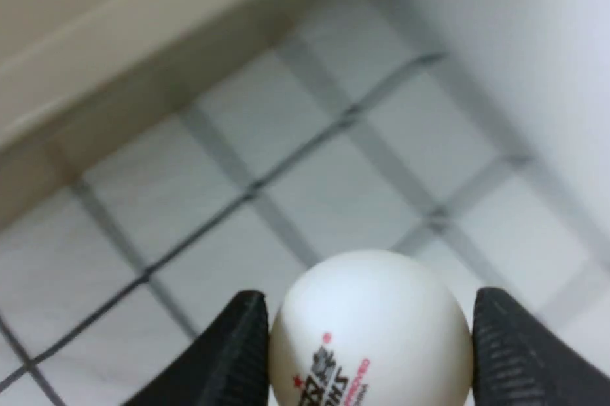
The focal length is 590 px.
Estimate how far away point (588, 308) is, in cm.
18.6
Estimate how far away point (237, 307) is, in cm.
10.7
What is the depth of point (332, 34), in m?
0.197
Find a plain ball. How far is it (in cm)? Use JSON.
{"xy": [370, 336], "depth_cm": 10.2}
